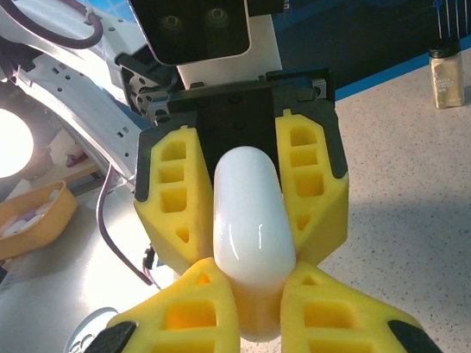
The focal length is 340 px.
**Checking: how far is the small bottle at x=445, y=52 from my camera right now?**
The small bottle at x=445, y=52 has a depth from the camera of 50.4 centimeters.

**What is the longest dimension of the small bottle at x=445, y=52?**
Measured end to end, the small bottle at x=445, y=52 is approximately 10.7 centimeters.

